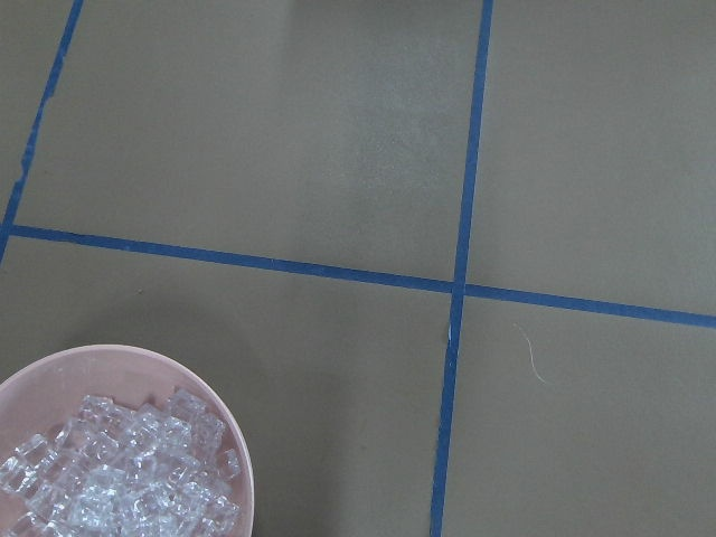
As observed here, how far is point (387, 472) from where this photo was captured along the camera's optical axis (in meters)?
0.411

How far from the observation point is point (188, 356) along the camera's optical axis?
1.421 ft

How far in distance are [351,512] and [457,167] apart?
0.306 m

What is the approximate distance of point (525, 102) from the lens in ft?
1.592

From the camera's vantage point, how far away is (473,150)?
0.474 metres

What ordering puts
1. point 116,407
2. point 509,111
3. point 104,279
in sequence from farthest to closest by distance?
point 509,111 → point 104,279 → point 116,407

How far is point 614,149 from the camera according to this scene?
473mm

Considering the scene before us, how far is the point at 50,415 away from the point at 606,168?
1.653 ft

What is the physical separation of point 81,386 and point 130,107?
0.856 ft

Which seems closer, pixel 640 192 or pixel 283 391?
pixel 283 391

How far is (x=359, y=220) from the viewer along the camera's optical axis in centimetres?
46.0

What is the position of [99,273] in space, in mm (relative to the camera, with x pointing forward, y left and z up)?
(450, 227, -6)

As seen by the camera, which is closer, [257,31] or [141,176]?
[141,176]

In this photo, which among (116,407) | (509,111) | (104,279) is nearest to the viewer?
(116,407)

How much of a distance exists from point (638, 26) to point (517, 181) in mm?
208

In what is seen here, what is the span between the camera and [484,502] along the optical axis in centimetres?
40.5

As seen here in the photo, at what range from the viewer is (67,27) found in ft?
1.672

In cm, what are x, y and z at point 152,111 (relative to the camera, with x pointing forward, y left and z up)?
(48.7, 19.4, 14.6)

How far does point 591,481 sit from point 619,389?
77 mm

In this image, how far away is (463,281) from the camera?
0.446 metres

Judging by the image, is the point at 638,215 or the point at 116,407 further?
the point at 638,215

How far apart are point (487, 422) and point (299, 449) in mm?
153

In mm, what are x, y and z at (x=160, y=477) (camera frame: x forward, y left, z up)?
(371, 143, -151)
